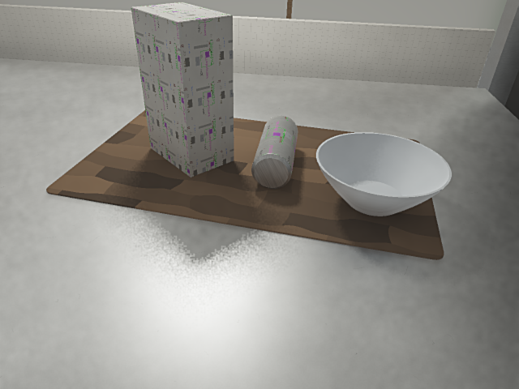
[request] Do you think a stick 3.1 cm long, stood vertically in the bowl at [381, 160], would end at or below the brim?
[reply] yes
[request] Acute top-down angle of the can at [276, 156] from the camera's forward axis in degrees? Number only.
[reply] 7
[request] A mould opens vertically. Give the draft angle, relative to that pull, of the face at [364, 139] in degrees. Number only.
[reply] 28
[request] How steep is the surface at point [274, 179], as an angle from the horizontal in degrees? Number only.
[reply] 90
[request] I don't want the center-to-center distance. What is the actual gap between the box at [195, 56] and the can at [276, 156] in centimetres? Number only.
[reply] 3.7
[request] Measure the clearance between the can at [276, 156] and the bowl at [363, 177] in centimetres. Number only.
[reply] 3.7
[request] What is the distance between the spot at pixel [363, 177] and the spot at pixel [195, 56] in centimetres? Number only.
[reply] 27.2
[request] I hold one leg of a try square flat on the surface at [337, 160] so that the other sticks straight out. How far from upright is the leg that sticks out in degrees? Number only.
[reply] 52
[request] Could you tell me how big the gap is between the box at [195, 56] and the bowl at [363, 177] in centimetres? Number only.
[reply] 13.0
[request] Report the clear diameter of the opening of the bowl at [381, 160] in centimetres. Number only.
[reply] 15.5
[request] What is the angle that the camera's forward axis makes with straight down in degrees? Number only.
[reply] 56
